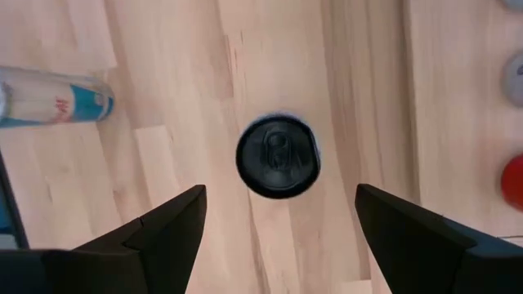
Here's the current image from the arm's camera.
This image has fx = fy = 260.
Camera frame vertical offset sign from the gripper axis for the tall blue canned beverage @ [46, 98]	up
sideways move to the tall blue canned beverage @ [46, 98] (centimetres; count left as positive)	20.4
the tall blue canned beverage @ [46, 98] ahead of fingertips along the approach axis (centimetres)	14.2
